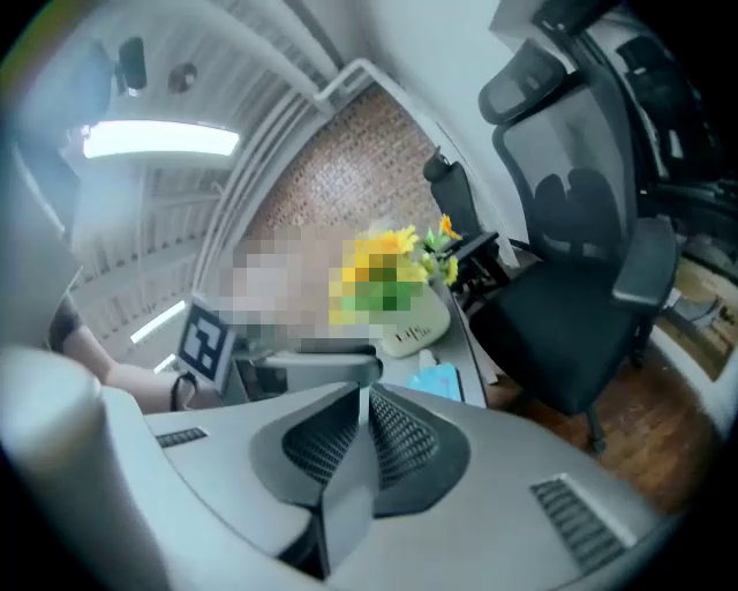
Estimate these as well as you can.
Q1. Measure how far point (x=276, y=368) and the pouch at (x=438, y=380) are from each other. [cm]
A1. roughly 17 cm

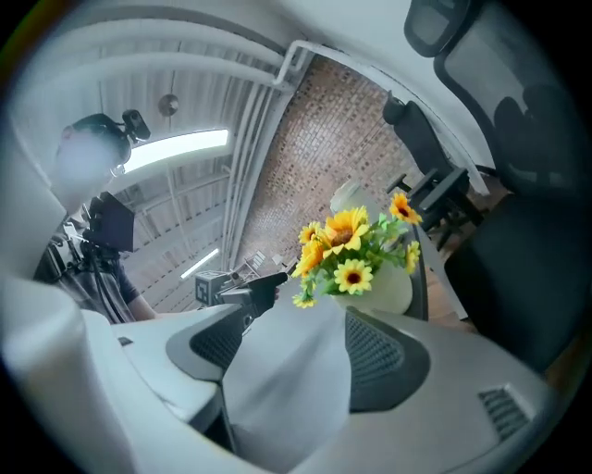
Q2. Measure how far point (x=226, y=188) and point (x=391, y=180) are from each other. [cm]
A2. roughly 302 cm

